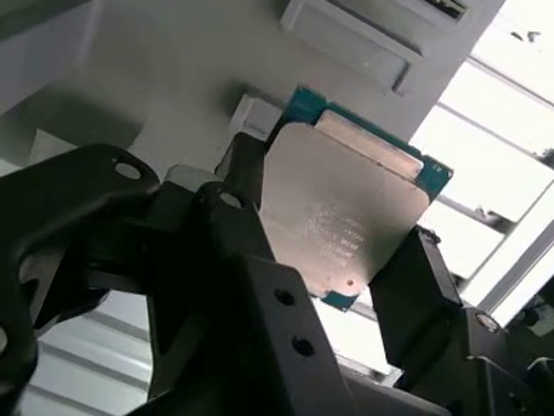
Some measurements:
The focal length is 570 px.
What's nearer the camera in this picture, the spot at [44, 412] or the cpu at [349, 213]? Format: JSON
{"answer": "cpu at [349, 213]"}
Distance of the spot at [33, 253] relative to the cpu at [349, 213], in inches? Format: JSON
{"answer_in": 3.3}
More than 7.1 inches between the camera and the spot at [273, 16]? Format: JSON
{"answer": true}
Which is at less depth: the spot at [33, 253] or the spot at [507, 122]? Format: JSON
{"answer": "spot at [33, 253]"}
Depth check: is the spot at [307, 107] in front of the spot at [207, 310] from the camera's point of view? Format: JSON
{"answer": false}
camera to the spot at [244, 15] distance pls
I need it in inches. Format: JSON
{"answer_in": 9.2}
